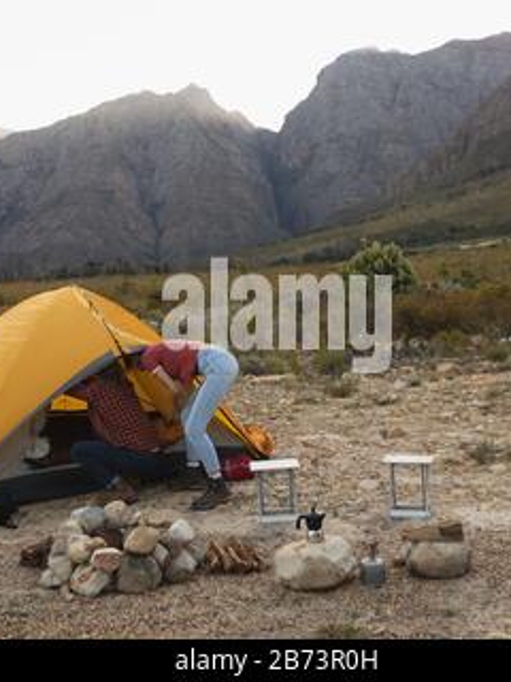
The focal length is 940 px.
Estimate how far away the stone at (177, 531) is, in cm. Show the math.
Edge pixels: (163, 534), (196, 534)
True span ≈ 26.8 cm
Span in pixels = 196 − 163 = 33 px
Depth = focal length × true span ÷ span in pixels = 940 × 26.8 ÷ 33 = 763.4 cm
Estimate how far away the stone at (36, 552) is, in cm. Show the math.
Edge pixels: (20, 552), (50, 552)
True span ≈ 25.5 cm
Span in pixels = 50 − 20 = 30 px
Depth = focal length × true span ÷ span in pixels = 940 × 25.5 ÷ 30 = 799.0 cm
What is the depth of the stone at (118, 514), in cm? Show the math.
Edge pixels: (104, 514), (136, 514)
True span ≈ 27.1 cm
Span in pixels = 136 − 104 = 32 px
Depth = focal length × true span ÷ span in pixels = 940 × 27.1 ÷ 32 = 796.1 cm
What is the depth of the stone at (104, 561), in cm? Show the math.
Edge pixels: (92, 553), (120, 563)
True span ≈ 23.1 cm
Span in pixels = √((120 − 92)² + (563 − 553)²) = 30 px
Depth = focal length × true span ÷ span in pixels = 940 × 23.1 ÷ 30 = 723.8 cm
